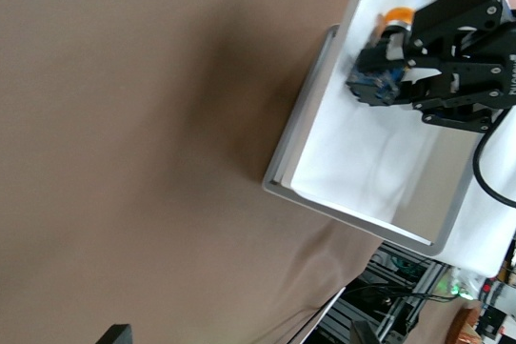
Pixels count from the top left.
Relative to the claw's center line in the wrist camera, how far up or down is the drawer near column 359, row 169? up 6.5 centimetres
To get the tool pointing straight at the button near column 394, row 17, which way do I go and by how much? right 12.3 centimetres, up 20.1 centimetres
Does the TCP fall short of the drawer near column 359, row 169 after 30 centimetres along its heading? no
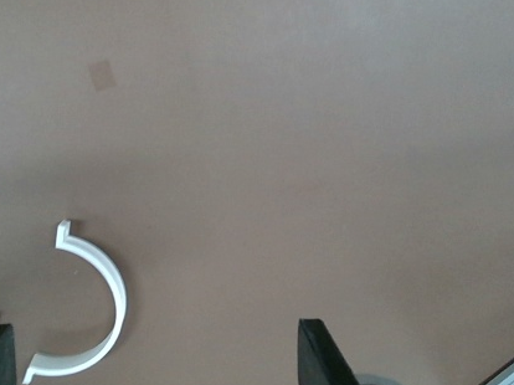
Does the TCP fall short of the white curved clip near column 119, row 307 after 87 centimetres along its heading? no
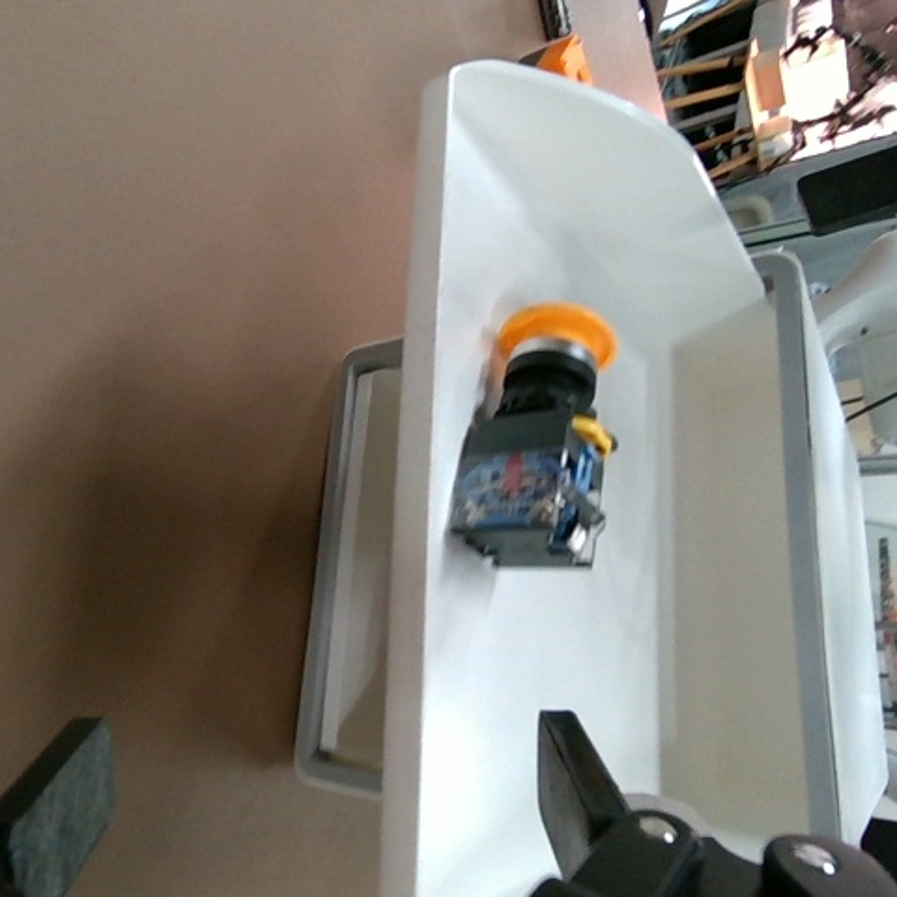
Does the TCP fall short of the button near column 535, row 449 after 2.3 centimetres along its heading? yes
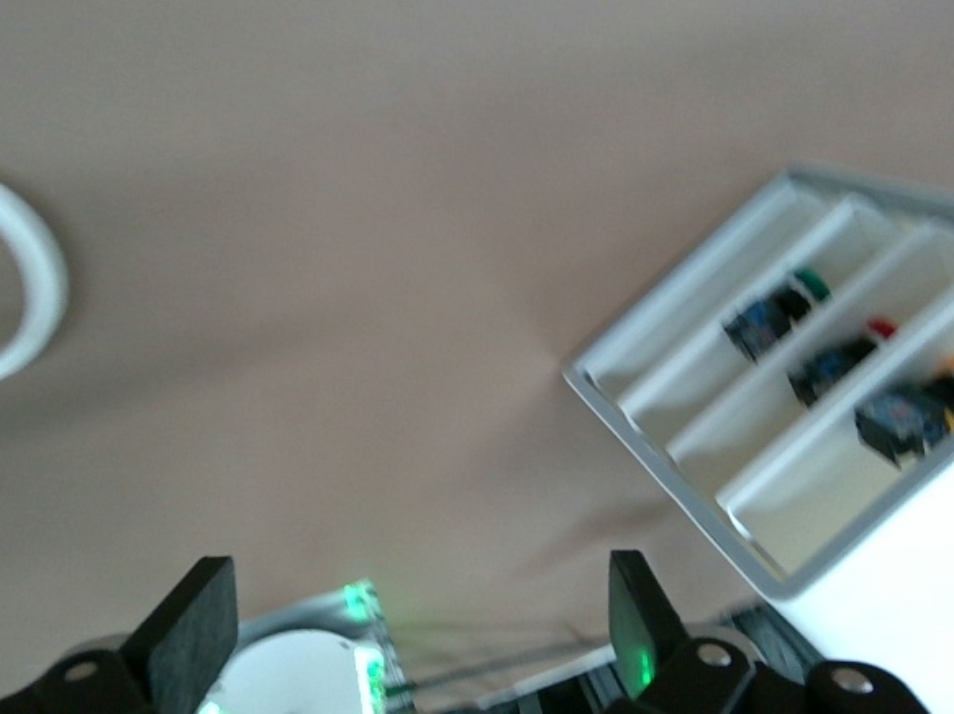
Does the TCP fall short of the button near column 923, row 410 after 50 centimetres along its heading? no
